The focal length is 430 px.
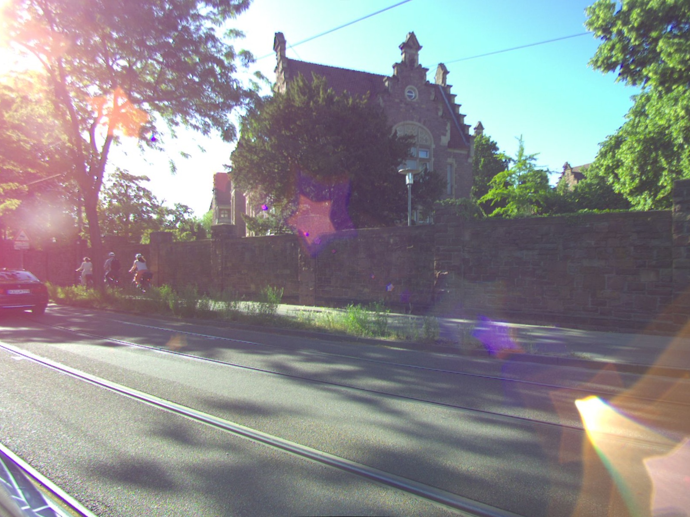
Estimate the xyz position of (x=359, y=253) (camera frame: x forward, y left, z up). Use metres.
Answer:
(12.31, -0.43, 0.12)

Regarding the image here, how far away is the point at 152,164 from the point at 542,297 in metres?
18.2

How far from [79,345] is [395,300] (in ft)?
23.8

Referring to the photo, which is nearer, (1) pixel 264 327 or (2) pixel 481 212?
(1) pixel 264 327

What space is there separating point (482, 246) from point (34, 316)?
1333cm

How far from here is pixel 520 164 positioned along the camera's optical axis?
141 feet

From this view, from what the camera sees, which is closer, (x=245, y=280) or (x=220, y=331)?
(x=220, y=331)

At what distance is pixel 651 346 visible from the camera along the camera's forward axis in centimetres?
693

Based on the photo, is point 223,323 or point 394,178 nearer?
point 223,323

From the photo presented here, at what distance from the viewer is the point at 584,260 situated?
8.75m

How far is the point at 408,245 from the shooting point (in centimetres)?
1132

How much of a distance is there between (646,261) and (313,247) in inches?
335

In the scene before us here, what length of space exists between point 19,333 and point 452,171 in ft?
110

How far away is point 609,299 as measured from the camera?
8.46m

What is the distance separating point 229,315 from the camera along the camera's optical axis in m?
11.5

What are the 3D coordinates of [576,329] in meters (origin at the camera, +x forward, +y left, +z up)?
(8.63, -4.65, -1.40)

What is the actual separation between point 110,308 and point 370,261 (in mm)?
8984

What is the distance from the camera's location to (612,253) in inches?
330

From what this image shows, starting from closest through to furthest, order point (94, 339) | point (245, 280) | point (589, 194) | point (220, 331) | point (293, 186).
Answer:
point (94, 339), point (220, 331), point (245, 280), point (293, 186), point (589, 194)

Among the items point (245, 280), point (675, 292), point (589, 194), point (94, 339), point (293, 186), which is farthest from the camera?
point (589, 194)

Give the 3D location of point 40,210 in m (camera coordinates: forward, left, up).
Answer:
(36.51, 25.71, 3.99)

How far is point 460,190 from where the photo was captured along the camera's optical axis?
123 ft

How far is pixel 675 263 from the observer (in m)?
7.82
